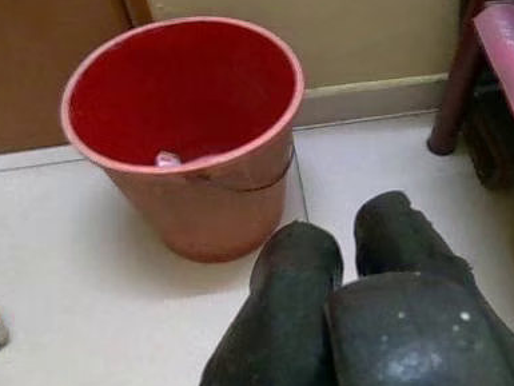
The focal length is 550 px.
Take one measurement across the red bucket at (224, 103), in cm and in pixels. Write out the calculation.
Physical size ~ 27.9 cm
Opposite edges: (126, 197), (286, 45)
Apparent size = sqrt((286 - 126)**2 + (197 - 45)**2) = 221 px
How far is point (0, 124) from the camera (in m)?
0.887
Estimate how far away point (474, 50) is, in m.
0.723
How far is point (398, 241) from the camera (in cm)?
8.5
